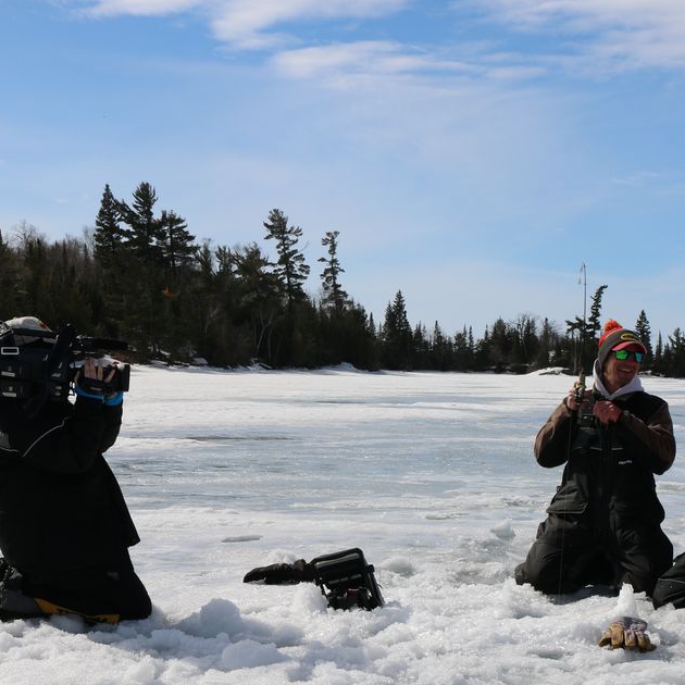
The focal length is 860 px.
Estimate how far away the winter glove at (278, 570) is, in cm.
471.9
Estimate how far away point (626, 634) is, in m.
3.732
